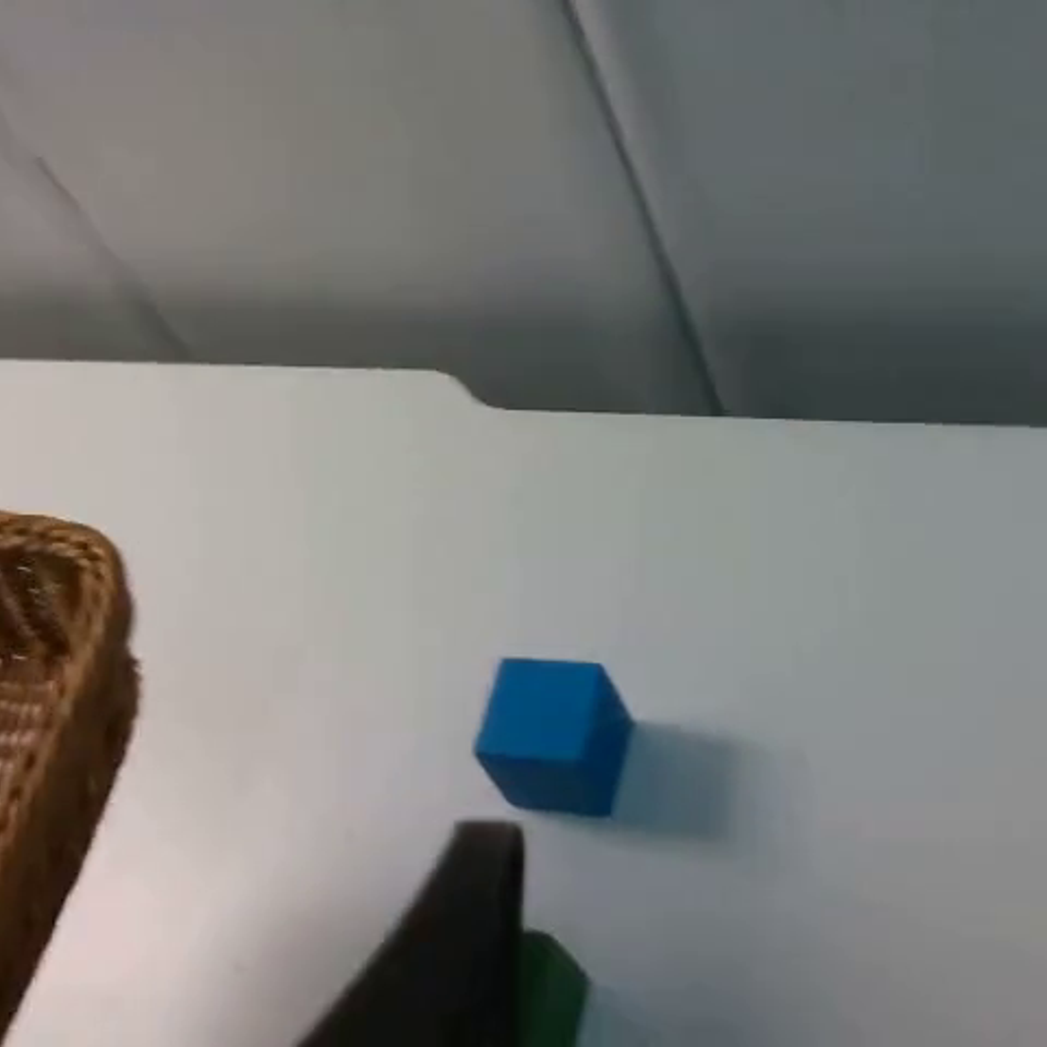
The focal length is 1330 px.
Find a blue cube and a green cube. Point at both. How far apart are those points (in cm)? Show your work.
Blue cube: at (550, 736), depth ≈ 57.0 cm
Green cube: at (557, 989), depth ≈ 52.4 cm
Gap across the image ≈ 9.3 cm
Depth gap = 57.0 - 52.4 = 4.6 cm
Total distance = sqrt(gap across the image^2 + depth gap^2) = sqrt(9.3^2 + 4.6^2) = 10.4 cm
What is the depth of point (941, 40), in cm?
58.2
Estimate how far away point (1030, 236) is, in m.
0.653
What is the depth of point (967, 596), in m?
0.612
